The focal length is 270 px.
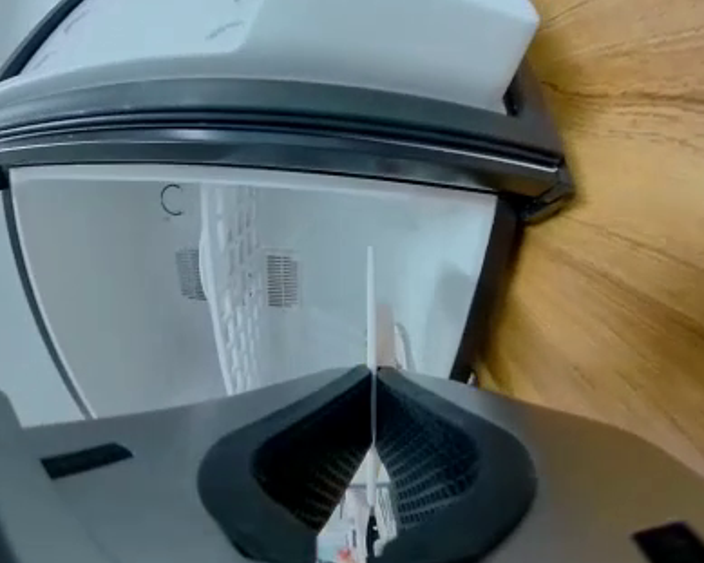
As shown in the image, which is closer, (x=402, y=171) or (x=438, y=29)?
(x=438, y=29)

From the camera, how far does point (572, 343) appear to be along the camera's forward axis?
153mm

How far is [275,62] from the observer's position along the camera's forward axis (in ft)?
0.343

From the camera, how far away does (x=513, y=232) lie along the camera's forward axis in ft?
0.607

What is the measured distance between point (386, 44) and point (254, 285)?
1.105ft

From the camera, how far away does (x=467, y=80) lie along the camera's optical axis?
0.354 ft

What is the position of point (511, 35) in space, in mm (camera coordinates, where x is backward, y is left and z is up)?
(-83, -73, 113)

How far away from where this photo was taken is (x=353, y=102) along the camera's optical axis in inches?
4.19

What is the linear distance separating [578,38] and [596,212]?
0.132 m

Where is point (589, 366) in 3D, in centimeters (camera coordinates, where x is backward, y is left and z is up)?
(-13.8, -14.8, -6.0)

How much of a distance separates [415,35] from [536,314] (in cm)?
20.9

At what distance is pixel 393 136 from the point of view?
113mm

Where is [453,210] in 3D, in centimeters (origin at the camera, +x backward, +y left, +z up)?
(-22.6, -9.0, 6.2)

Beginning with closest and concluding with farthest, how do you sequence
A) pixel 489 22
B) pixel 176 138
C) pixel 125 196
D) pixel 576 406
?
1. pixel 489 22
2. pixel 176 138
3. pixel 576 406
4. pixel 125 196

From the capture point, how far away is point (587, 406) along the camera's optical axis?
0.136 meters

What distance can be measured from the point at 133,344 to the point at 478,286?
0.460m

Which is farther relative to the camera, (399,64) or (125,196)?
(125,196)

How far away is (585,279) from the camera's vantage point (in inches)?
5.63

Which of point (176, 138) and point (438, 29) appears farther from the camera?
point (176, 138)

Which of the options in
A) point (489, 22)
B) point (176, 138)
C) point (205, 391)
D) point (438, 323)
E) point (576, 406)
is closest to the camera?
point (489, 22)

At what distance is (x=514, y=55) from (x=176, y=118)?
0.168m

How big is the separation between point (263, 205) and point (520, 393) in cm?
37.9

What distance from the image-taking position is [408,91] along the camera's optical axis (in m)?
0.116
